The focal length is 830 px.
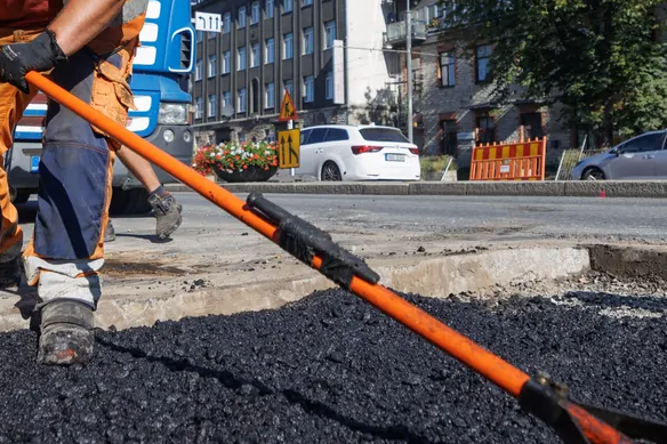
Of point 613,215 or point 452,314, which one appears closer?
point 452,314

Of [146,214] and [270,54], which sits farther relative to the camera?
[270,54]

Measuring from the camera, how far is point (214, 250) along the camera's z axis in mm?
5088

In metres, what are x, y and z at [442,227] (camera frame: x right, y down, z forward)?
(0.90, 0.03, 6.85)

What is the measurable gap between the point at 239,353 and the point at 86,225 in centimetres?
70

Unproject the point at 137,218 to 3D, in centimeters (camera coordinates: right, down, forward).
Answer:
(-193, -5, 824)

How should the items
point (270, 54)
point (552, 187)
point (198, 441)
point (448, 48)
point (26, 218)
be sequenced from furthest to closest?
point (270, 54) → point (448, 48) → point (552, 187) → point (26, 218) → point (198, 441)

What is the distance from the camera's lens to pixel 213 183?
234 cm

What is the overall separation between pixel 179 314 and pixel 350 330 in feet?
2.19

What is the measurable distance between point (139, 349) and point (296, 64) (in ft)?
150

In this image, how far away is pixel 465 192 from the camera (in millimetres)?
16084

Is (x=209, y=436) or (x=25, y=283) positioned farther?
(x=25, y=283)

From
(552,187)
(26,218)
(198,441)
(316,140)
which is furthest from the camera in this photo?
(316,140)

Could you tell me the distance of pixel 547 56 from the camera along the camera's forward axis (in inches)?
1048

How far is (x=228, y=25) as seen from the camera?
2101 inches

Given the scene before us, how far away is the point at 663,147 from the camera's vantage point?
56.7 feet

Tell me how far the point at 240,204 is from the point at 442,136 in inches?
1451

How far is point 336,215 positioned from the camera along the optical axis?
971cm

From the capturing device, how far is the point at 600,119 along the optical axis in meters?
26.2

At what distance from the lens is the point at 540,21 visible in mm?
25900

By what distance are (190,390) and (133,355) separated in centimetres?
43

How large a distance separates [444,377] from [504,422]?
14.5 inches

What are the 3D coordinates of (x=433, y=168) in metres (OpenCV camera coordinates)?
(3.66, -2.02, 30.29)
